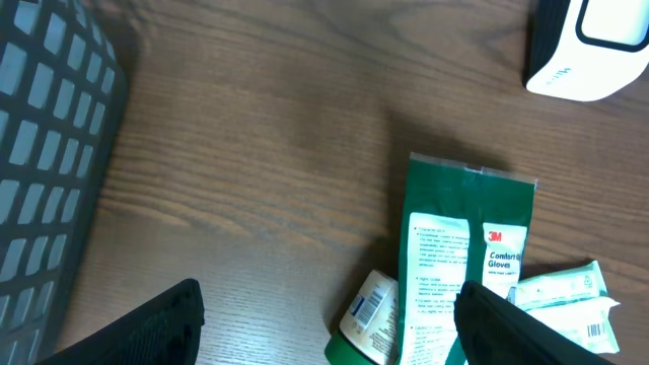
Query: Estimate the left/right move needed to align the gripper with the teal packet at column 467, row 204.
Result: 11.3 cm to the right
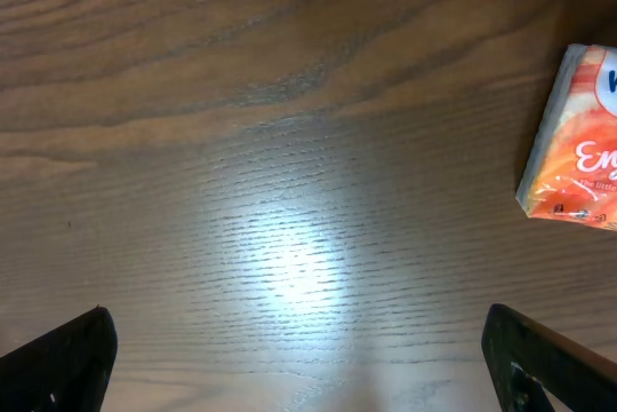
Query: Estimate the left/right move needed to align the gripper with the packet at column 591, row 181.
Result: 11.8 cm to the right
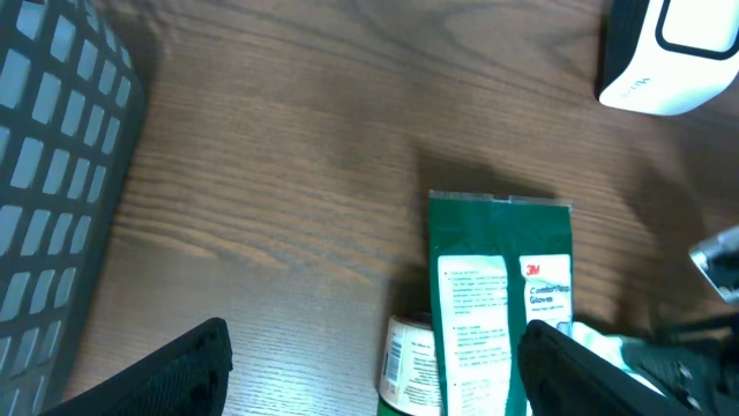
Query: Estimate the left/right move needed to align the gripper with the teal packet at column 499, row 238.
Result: 8.5 cm to the right
